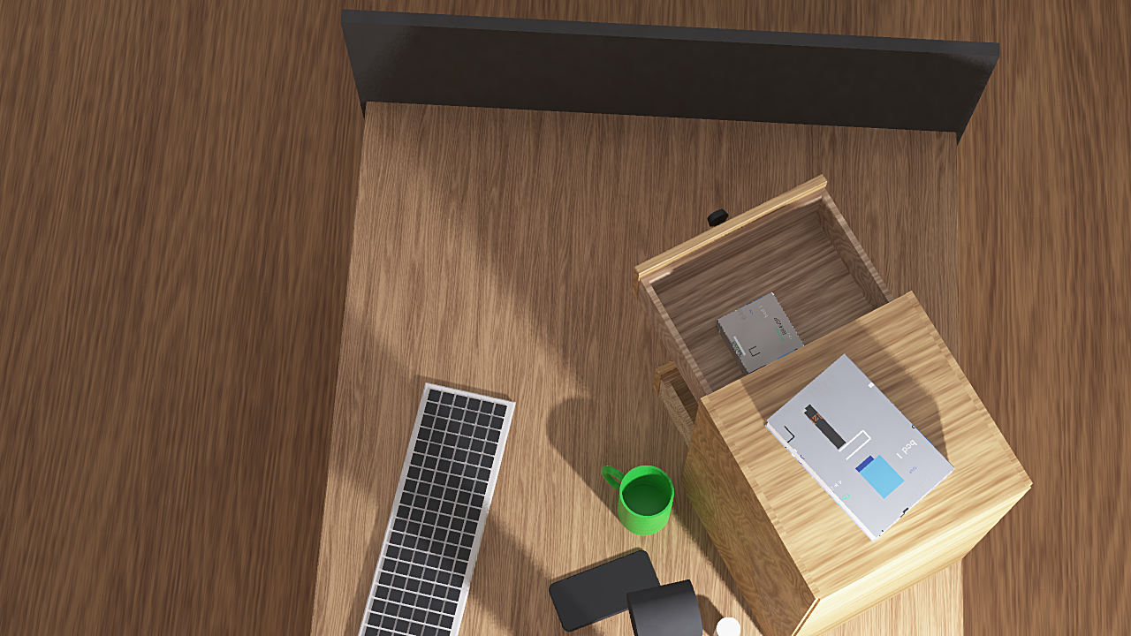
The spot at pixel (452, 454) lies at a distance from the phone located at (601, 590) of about 0.3 m.
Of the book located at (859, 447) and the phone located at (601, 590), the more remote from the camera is the phone.
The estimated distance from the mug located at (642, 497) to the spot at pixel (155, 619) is 1.0 m.
